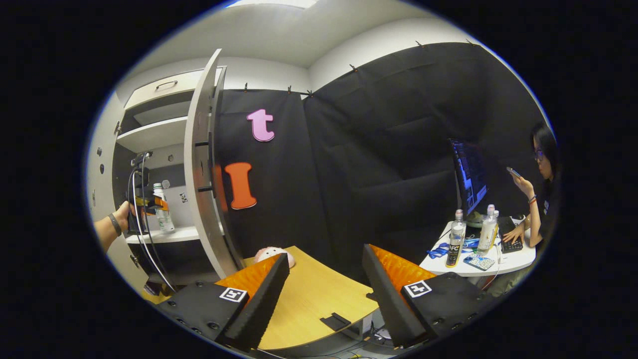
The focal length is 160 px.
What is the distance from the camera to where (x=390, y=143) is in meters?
0.857

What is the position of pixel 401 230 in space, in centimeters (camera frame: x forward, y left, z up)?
(85.9, -50.6, -32.9)

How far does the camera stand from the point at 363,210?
1036 mm

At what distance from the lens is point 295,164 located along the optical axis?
1170mm

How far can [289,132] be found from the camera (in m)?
1.172

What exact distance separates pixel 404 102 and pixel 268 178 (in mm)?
1046

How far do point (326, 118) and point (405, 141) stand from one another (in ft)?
2.252

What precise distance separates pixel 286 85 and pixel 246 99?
4.096 feet

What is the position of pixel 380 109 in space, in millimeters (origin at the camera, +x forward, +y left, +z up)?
(856, -383, 533)

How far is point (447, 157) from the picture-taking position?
63.6cm

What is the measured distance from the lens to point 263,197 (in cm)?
101.4

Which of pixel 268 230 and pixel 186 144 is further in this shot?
pixel 268 230

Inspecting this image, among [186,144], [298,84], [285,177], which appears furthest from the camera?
[298,84]

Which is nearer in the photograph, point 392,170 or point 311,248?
point 392,170

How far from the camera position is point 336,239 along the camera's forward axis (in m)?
1.197

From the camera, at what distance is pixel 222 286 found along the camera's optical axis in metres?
0.067

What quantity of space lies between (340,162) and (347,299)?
97.3 centimetres

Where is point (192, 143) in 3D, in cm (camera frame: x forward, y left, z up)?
(22.0, 24.3, 8.5)

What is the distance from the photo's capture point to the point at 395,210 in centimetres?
87.4

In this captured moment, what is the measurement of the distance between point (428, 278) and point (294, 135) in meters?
1.262

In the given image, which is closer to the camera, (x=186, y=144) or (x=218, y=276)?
(x=186, y=144)

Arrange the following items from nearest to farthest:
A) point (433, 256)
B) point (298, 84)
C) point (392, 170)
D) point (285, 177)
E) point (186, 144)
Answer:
point (186, 144) → point (433, 256) → point (392, 170) → point (285, 177) → point (298, 84)

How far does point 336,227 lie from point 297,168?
0.593 metres
